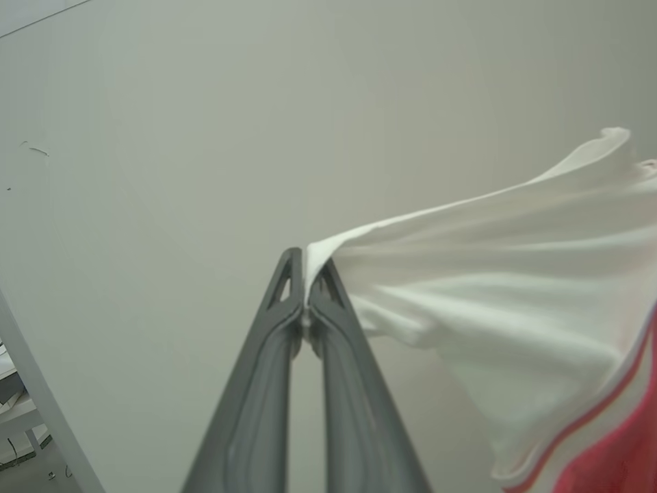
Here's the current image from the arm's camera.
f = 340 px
depth of the spot at (505, 46) ... 38.4 cm.
depth of the plain pale wall seen at (195, 136) ... 32.4 cm.
depth of the spot at (216, 88) ... 32.8 cm.
depth of the spot at (261, 18) ... 33.9 cm.
depth of the spot at (174, 137) ... 32.7 cm.
depth of the spot at (211, 266) ... 36.1 cm.
measured distance the plain pale wall seen at (195, 136) to the spot at (505, 46) ... 35.8 cm.
